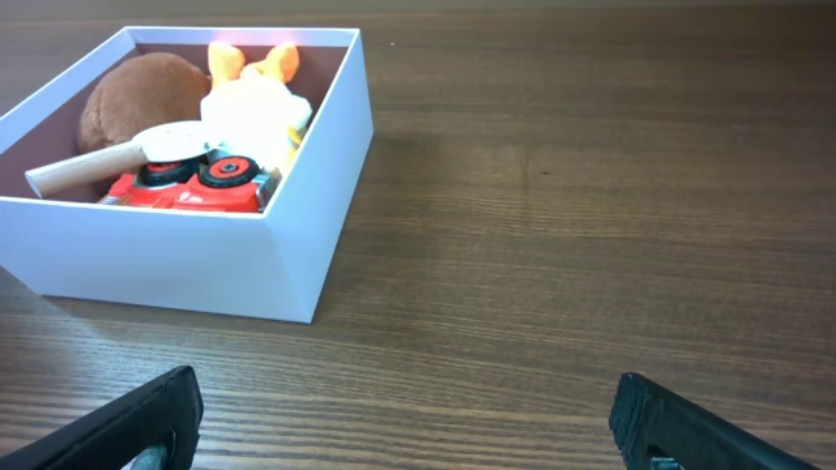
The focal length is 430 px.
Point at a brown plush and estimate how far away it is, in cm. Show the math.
Position in the image: (149, 93)
Endpoints: (83, 113), (206, 76)
Size in pixels = sqrt((206 - 83)**2 + (113 - 76)**2) = 128 px
Actual size ~ 8.5 cm
Depth = focal length * actual size / size in pixels = 430 * 8.5 / 128 = 28.6 cm
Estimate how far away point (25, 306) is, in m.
0.272
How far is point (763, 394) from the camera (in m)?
0.216
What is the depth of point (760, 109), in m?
0.380
